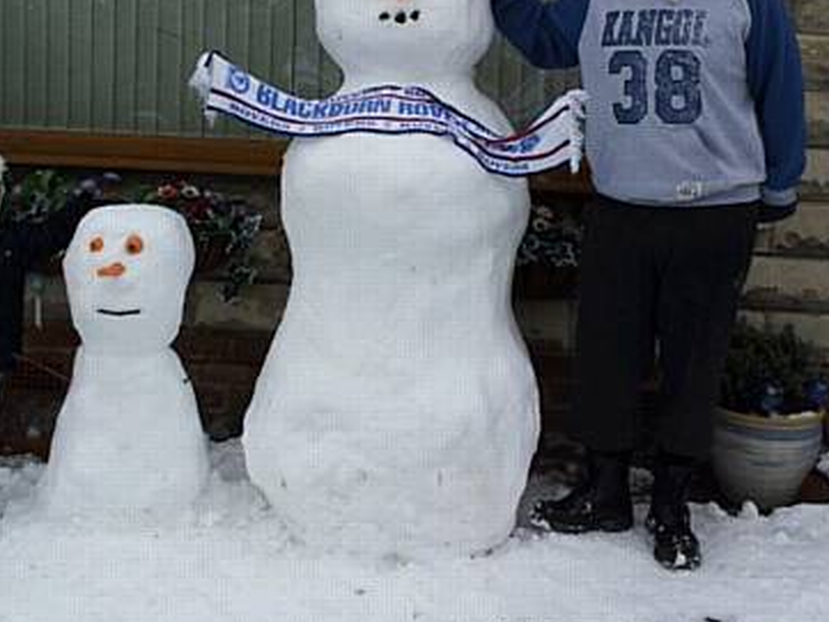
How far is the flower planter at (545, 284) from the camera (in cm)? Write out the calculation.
Endpoints: (513, 280), (576, 281)
Actual span ≈ 23.4 cm
Span in the image = √((576 - 513)² + (281 - 280)²) = 63 px
Focal length ≈ 1360 px
Distance from the camera = focal length × actual span / span in the image = 1360 × 23.4 / 63 = 505.1 cm
